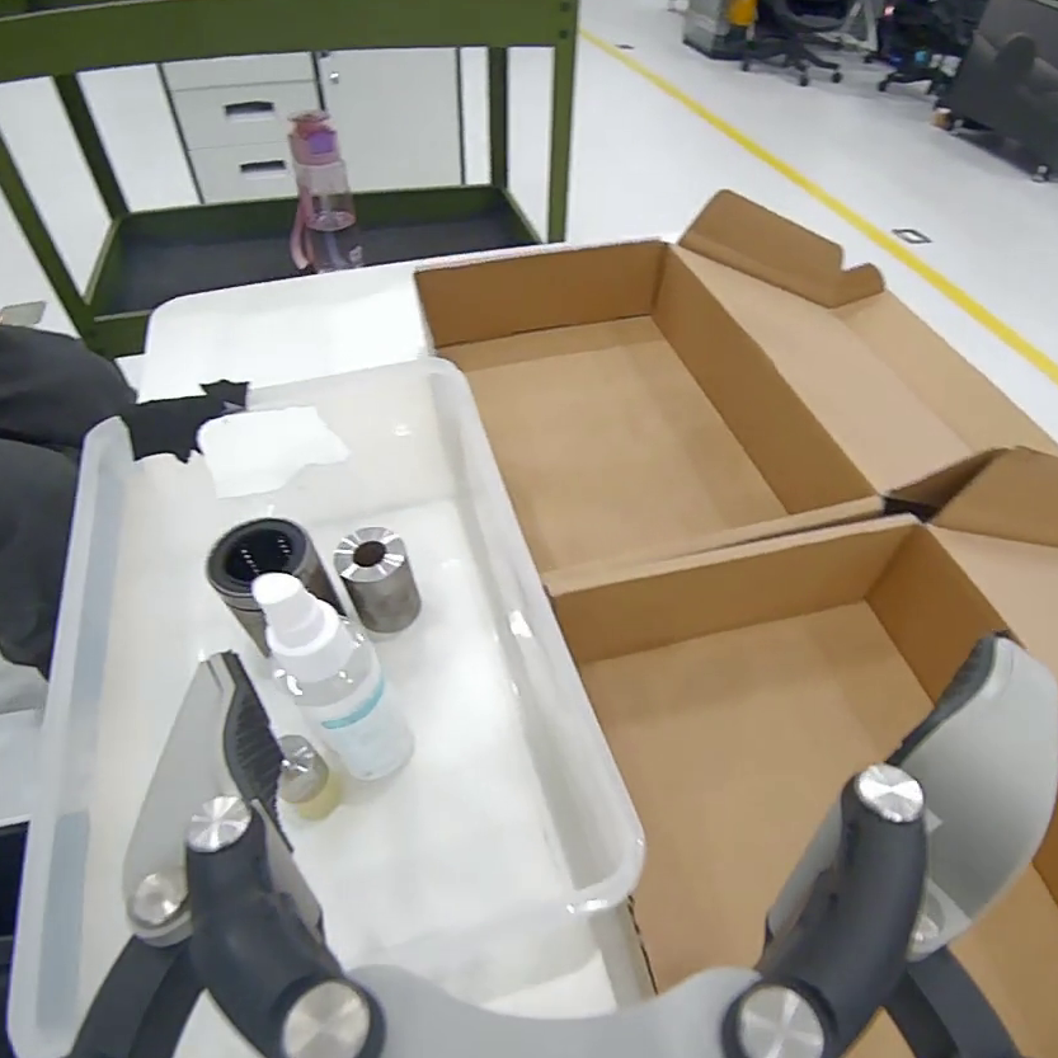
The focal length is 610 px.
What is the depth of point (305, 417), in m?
0.34
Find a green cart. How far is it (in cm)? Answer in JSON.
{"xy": [264, 23], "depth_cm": 58.5}
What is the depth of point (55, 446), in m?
0.60
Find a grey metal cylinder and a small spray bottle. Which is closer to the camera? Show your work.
Grey metal cylinder: at (380, 579), depth ≈ 32.1 cm
Small spray bottle: at (341, 686), depth ≈ 24.0 cm
Comparison: 24.0 < 32.1
Closer to the camera: small spray bottle
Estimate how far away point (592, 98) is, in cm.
274.4
